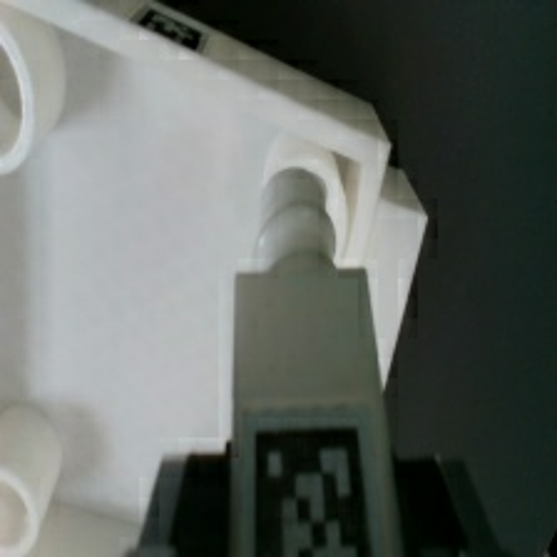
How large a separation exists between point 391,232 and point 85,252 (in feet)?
0.43

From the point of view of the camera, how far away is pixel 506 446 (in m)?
0.22

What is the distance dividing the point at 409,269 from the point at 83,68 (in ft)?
0.45

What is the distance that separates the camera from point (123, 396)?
0.647ft

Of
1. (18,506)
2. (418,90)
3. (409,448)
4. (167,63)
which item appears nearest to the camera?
(167,63)

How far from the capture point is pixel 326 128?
135mm

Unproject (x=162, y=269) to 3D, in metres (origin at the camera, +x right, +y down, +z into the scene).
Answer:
(-0.055, -0.001, 0.181)

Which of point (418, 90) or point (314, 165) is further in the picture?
point (418, 90)

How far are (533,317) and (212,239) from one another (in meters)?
0.16

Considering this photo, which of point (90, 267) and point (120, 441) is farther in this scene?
point (120, 441)

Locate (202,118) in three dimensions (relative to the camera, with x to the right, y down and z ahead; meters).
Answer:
(-0.033, -0.037, 0.163)

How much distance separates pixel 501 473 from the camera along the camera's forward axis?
22.9 centimetres

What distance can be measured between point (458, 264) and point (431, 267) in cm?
1.3

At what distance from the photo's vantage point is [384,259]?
0.16 metres

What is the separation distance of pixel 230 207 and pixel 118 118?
5.0cm

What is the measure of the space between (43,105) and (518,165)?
7.74 inches

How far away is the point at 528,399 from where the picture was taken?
0.21 meters

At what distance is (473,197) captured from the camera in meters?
0.18

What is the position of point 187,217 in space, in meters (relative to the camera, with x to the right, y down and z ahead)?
(-0.042, -0.014, 0.175)

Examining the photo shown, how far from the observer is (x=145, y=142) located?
0.17 meters

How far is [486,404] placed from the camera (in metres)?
0.21

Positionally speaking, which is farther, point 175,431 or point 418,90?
point 175,431

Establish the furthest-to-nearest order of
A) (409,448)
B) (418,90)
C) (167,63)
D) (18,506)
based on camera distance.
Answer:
1. (409,448)
2. (18,506)
3. (418,90)
4. (167,63)
